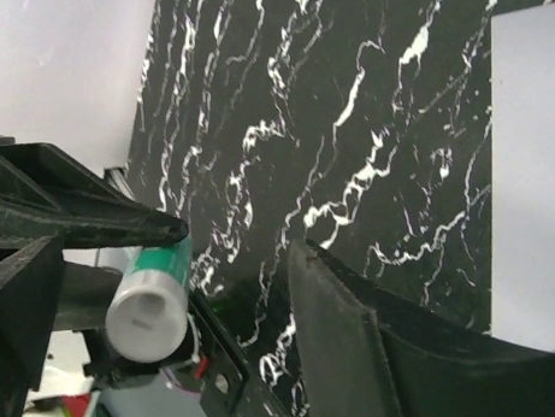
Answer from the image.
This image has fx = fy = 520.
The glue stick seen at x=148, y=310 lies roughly 0.019m from the fingertips.
